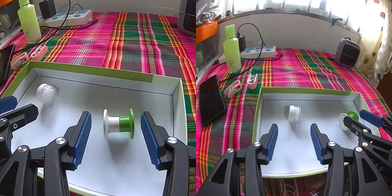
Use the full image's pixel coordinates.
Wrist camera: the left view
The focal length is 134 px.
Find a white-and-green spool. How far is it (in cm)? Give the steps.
Pixel: (119, 124)
Edge pixels: (103, 125), (134, 124)
Span in the image = √((134 - 103)² + (125 - 124)²) = 31 px
Real span ≈ 3.1 cm
Distance from the camera = focal length × real span / span in the image = 134 × 3.1 / 31 = 13.4 cm
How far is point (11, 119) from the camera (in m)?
0.09
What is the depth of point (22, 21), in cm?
26.6
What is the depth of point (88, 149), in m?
0.14
